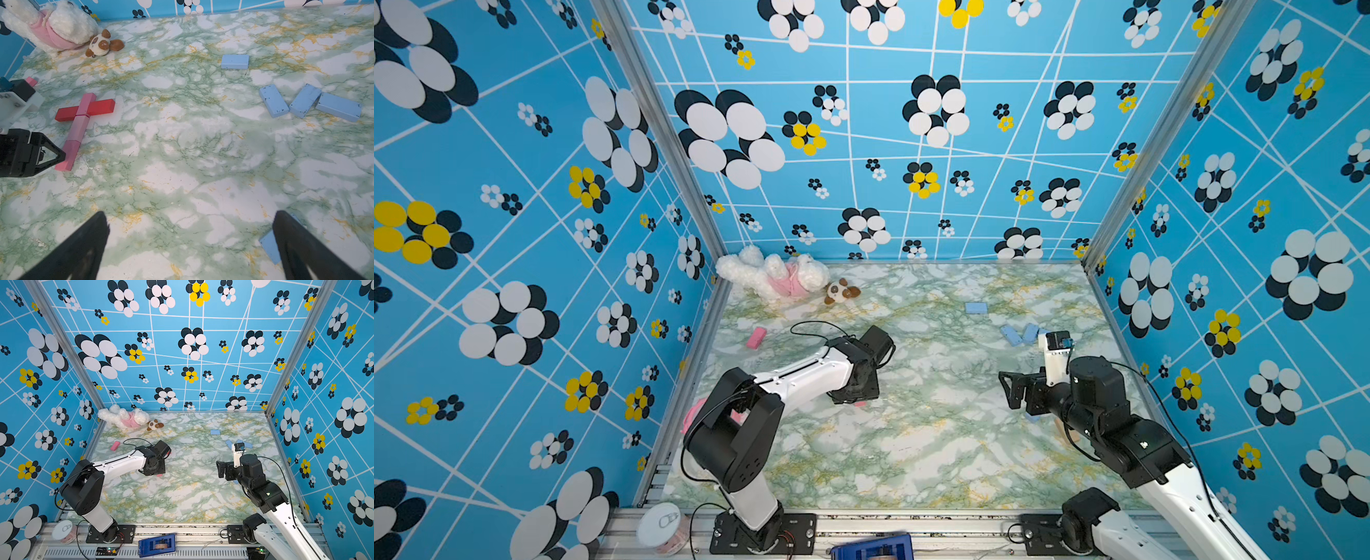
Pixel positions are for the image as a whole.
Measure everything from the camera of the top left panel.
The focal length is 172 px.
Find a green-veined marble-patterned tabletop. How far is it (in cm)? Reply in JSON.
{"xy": [197, 164], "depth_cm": 31.2}
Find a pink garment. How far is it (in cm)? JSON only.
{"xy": [50, 36], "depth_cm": 48.9}
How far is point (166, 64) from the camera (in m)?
0.45
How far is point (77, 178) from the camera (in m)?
0.35
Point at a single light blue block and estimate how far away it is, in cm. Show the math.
Position in the image: (235, 62)
Opposite edges: (221, 61), (248, 62)
Apparent span = sqrt((248 - 221)**2 + (62 - 61)**2) = 27 px
Real span ~ 5.8 cm
Depth = focal length * real span / apparent span = 172 * 5.8 / 27 = 36.9 cm
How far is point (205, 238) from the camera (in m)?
0.26
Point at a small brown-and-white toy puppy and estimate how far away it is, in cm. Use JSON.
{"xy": [102, 43], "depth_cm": 49.7}
